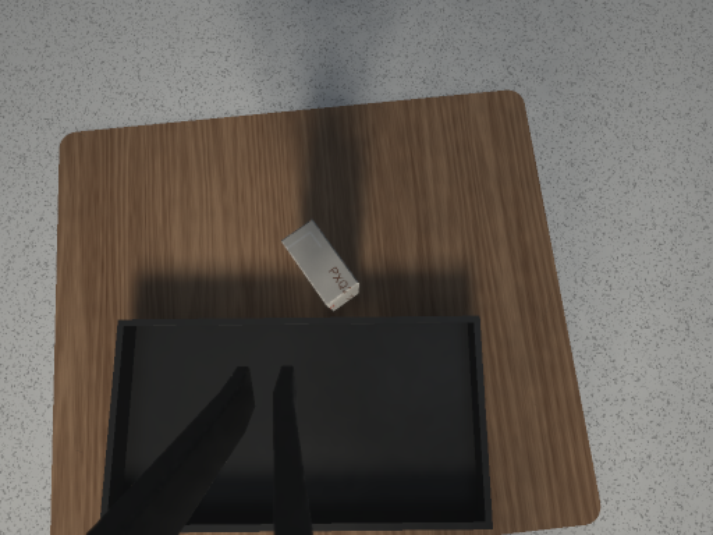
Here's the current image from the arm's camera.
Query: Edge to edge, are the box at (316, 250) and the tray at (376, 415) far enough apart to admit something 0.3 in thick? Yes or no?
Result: No.
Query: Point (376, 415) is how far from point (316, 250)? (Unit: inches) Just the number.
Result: 4.8
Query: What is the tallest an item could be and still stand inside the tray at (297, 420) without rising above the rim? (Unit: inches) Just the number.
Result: 0.6
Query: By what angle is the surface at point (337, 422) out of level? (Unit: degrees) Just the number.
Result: 0
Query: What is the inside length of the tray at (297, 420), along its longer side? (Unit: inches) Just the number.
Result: 9.1
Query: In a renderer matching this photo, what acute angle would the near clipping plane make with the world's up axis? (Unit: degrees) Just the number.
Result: 81
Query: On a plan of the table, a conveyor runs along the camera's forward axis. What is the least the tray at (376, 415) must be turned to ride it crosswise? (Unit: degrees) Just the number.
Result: 1
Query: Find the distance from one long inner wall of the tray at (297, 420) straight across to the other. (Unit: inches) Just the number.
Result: 4.8
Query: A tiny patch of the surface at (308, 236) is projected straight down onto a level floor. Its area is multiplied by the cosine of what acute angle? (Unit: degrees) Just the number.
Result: 0
